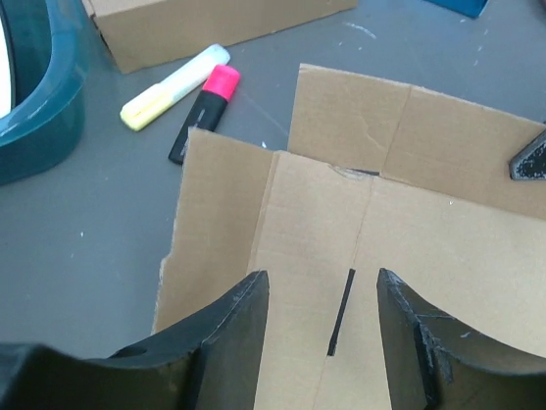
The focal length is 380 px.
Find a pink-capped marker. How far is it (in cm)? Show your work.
Position in the image: (219, 88)
Endpoints: (191, 108), (218, 122)
Size in the image = √((218 - 191)² + (122 - 108)²) = 30 px
True size ≈ 2.7 cm
Depth = focal length × true size / size in the image = 380 × 2.7 / 30 = 34.2 cm
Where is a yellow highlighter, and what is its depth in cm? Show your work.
Position in the image: (147, 107)
Endpoints: (125, 123), (224, 48)
Size in the image = √((224 - 125)² + (123 - 48)²) = 124 px
True size ≈ 11.8 cm
Depth = focal length × true size / size in the image = 380 × 11.8 / 124 = 36.2 cm
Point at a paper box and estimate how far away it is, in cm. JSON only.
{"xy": [521, 259], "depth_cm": 23.6}
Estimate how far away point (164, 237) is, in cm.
31.1
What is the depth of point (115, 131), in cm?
34.2
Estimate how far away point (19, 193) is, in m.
0.314
